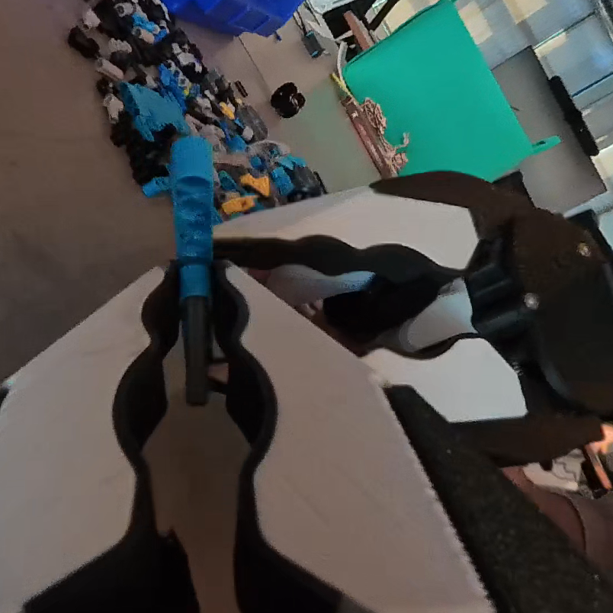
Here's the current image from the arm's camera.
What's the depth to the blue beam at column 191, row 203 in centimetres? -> 12.1 centimetres
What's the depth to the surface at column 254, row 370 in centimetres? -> 10.0 centimetres
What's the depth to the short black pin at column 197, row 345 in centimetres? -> 12.9 centimetres
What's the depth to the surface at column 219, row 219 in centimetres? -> 34.6 centimetres
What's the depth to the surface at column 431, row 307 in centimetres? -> 22.7 centimetres
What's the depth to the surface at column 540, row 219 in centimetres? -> 23.1 centimetres
